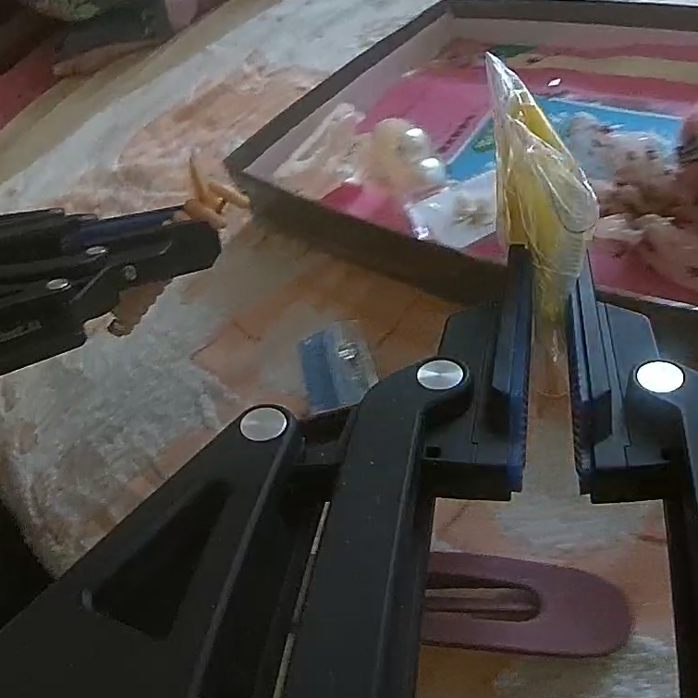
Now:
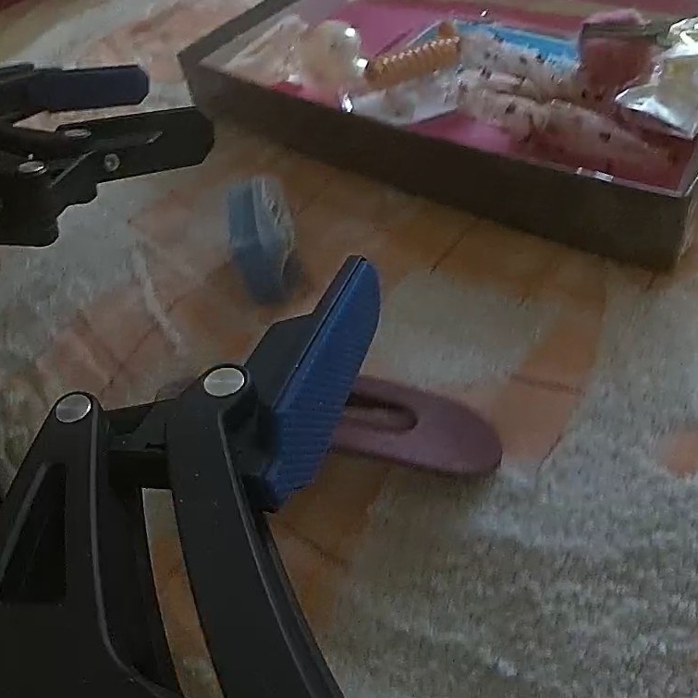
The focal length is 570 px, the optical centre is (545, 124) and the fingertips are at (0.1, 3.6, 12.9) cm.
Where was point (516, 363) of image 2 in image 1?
[640, 522]
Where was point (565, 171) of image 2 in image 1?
[688, 307]
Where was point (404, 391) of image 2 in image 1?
[524, 566]
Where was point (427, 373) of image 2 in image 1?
[546, 539]
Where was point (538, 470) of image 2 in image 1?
[672, 633]
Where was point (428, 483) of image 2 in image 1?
[556, 656]
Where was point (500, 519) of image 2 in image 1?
[634, 686]
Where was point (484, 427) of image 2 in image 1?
[612, 595]
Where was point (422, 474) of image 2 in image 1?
[545, 657]
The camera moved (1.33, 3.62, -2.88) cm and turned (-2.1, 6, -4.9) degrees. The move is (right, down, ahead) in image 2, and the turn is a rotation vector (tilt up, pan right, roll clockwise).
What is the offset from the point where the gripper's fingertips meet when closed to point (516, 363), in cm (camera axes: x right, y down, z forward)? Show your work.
Same point in image 1: (640, 522)
Lens distortion: too large to triangulate
Depth ≈ 17.0 cm
Right of the camera ≈ -0.9 cm
Down from the camera ≈ 7.6 cm
From the fingertips = (right, down, depth) - fingertips = (-0.9, 7.6, 17.0) - (0.1, 3.6, 12.9) = (-1.0, 4.0, 4.1) cm
Between the fingers? no
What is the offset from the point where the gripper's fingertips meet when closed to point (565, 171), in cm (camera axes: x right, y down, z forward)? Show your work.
Same point in image 1: (688, 307)
Lens distortion: too large to triangulate
Depth ≈ 19.5 cm
Right of the camera = (x - centre x) × depth / focal length = (565 - 545) × 19.5 / 570 = 0.7 cm
Down from the camera = (y - centre y) × depth / focal length = (171 - 124) × 19.5 / 570 = 1.6 cm
From the fingertips = (right, down, depth) - fingertips = (0.7, 1.6, 19.5) - (0.1, 3.6, 12.9) = (0.6, -2.0, 6.6) cm
Between the fingers? no
